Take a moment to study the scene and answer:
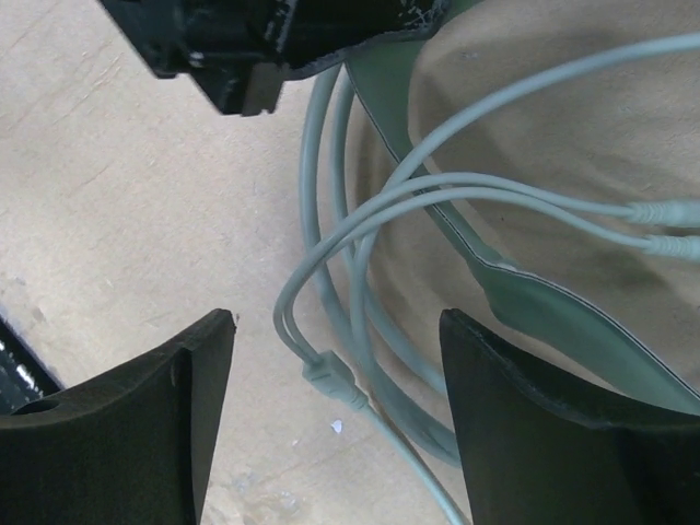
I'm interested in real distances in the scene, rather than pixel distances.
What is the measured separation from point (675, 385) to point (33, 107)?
0.29m

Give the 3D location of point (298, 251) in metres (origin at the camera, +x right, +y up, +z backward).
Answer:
(-0.021, 0.005, -0.196)

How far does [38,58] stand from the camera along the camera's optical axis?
0.724 feet

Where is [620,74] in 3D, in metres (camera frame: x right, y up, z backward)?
(0.090, 0.062, -0.159)

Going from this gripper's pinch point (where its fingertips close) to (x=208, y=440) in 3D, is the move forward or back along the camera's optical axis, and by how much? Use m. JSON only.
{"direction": "back", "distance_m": 0.031}

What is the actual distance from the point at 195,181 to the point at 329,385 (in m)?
0.10

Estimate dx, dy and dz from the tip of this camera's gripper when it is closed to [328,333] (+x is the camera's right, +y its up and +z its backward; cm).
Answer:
(-0.4, -1.1, -4.6)

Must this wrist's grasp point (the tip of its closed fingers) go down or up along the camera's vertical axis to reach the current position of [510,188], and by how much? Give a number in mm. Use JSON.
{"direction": "up", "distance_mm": 43}

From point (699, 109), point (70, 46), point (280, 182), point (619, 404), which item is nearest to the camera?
point (619, 404)

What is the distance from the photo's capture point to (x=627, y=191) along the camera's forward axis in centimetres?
16.2

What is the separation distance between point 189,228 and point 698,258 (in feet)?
0.63

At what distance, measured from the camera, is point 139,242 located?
216mm

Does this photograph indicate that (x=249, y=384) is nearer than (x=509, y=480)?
No

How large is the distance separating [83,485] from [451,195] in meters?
0.13

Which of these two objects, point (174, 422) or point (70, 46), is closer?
point (174, 422)

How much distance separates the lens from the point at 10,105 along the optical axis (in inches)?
8.98

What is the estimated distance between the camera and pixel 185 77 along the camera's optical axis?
7.95 inches

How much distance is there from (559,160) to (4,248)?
0.26m

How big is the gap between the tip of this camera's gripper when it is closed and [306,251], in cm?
5.0

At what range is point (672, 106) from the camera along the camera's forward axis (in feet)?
0.51

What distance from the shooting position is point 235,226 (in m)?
0.20

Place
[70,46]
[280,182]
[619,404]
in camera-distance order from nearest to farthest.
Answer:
[619,404] → [280,182] → [70,46]

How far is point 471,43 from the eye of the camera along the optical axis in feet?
0.56

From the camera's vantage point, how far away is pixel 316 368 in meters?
0.19

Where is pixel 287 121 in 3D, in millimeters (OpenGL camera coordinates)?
(-25, 56, -191)

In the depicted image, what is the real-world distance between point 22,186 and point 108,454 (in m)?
0.22

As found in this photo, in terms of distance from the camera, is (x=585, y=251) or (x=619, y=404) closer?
(x=619, y=404)
